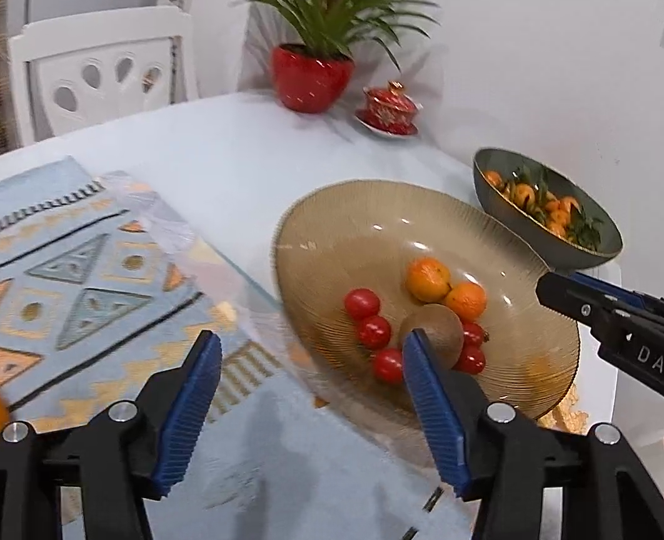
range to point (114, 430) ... 7cm
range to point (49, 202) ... 33cm
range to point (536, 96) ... 55cm
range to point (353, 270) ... 37cm
